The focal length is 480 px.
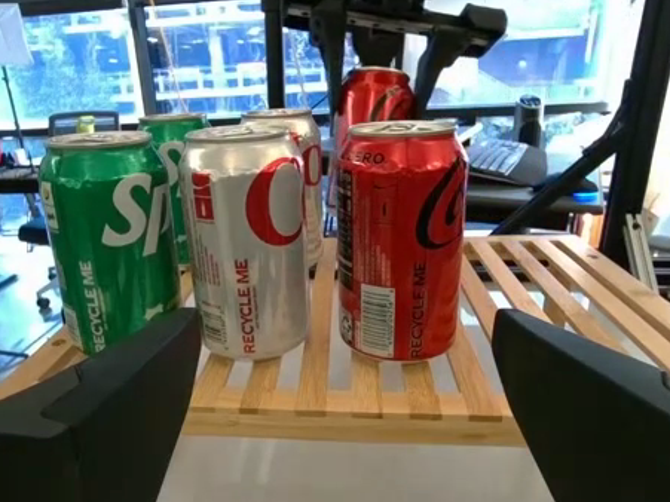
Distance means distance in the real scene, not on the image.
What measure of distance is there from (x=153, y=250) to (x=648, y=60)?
66.2 cm

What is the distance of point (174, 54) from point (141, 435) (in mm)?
3659

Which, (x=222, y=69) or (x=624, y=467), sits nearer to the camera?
(x=624, y=467)

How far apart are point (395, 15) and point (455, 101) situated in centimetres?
295.9

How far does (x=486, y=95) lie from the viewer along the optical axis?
3.171m

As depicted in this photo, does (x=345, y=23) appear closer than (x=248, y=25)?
Yes

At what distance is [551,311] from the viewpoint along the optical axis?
1.119 ft

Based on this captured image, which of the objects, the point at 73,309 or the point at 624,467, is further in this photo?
the point at 73,309

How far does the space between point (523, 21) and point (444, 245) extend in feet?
10.905

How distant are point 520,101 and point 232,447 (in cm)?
254.2

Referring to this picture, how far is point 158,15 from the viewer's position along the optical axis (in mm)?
3197

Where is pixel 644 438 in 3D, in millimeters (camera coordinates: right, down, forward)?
(42, 26, 69)

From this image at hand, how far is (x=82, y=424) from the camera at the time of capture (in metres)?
0.058

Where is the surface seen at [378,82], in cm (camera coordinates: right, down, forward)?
(3.4, -13.8, 39.7)

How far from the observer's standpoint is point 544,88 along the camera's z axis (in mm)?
3178

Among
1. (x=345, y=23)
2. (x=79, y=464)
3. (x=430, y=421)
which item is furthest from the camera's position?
(x=345, y=23)

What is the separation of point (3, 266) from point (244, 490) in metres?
3.601

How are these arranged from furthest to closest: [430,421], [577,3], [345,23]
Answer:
[577,3]
[345,23]
[430,421]

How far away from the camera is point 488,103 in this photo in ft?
10.468

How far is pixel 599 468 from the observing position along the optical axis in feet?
0.253

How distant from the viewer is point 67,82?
3.248 m

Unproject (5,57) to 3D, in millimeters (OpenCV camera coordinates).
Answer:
(-2165, -1274, 2946)

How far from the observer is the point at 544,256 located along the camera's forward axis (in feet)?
1.407
